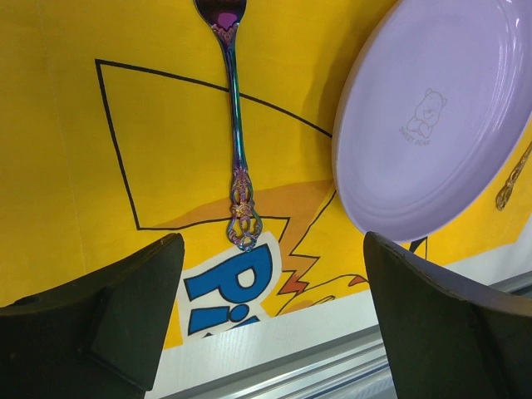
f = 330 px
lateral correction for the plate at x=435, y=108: right
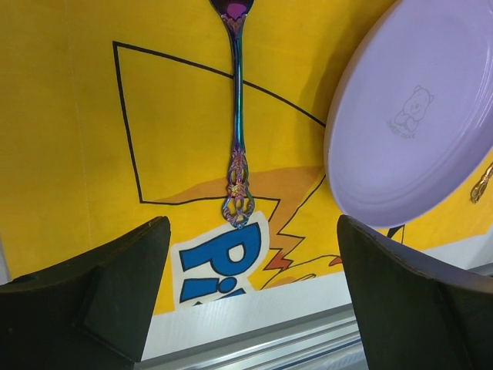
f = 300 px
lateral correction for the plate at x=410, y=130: right
